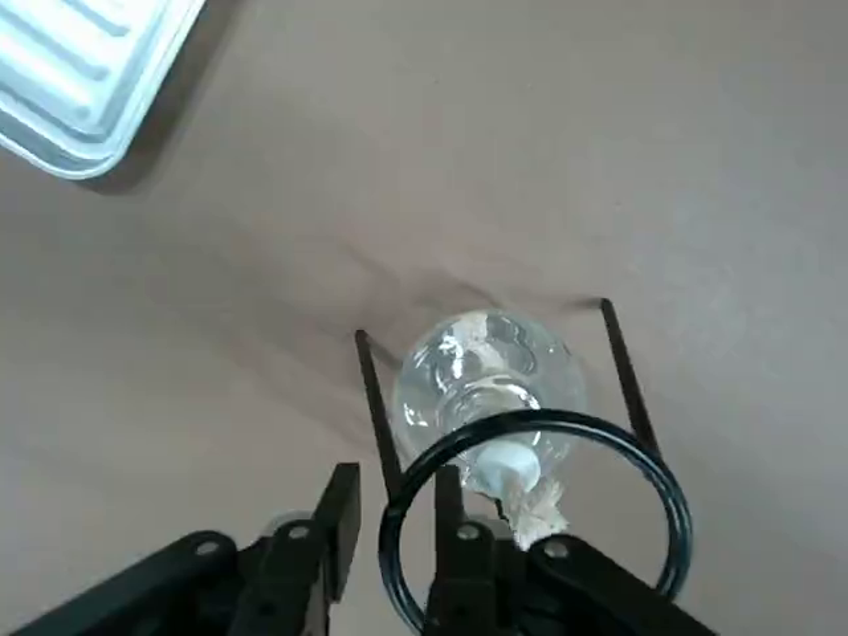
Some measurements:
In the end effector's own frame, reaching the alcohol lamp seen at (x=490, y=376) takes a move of 1.4 in to the right, 0.8 in up and 2.8 in forward.
